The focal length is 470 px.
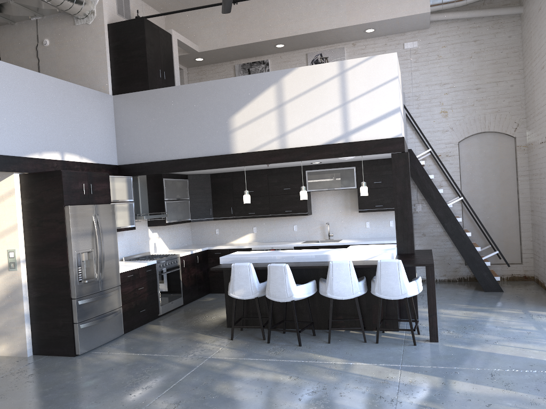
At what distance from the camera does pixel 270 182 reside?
8.82m

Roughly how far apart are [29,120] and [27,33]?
2949 millimetres

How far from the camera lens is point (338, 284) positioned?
5.33 m

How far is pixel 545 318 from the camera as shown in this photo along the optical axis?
19.3 feet

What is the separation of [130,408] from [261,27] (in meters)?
6.93

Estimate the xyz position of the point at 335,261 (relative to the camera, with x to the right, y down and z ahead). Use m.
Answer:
(0.71, 0.56, 5.38)

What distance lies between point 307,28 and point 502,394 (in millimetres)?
6705

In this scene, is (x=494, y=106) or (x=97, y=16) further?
(x=494, y=106)

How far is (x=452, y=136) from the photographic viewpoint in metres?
8.50

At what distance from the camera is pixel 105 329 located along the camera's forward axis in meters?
5.95

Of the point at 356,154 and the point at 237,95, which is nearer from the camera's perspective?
the point at 356,154

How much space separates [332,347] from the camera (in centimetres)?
525

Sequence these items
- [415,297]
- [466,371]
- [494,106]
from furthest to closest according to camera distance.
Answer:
1. [494,106]
2. [415,297]
3. [466,371]

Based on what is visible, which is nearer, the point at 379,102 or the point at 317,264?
the point at 317,264

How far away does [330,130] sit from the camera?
6437mm

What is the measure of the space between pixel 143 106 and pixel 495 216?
20.7 ft

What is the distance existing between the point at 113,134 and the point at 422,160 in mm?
5397

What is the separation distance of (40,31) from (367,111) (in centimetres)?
555

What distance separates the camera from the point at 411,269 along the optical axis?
20.3ft

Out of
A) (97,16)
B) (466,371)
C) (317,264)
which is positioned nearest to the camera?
(466,371)

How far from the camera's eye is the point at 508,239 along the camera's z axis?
8360 mm

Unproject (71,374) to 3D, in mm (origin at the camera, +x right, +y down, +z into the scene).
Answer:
(-2106, 1696, 4933)

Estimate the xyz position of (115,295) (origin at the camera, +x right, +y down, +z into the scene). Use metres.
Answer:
(-2.06, 1.09, 6.18)
